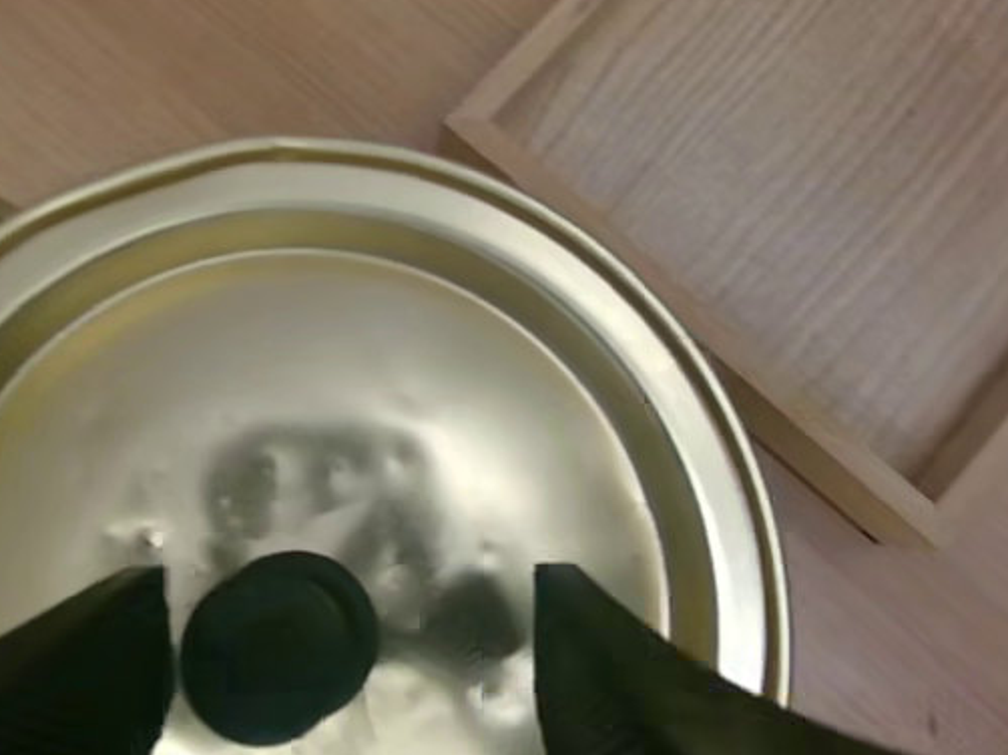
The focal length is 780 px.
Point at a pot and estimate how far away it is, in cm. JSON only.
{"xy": [229, 354], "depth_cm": 13.9}
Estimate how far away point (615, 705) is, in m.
0.078
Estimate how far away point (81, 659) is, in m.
0.086
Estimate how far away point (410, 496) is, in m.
0.133
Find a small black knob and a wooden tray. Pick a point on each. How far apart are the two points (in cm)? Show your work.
Small black knob: at (280, 649), depth ≈ 10.6 cm
Wooden tray: at (796, 117), depth ≈ 21.2 cm
Offset in the image plane ≈ 16.4 cm
Depth offset = 21.2 - 10.6 = 10.6 cm
Total distance = sqrt(offset in the image plane^2 + depth offset^2) = sqrt(16.4^2 + 10.6^2) = 19.5 cm
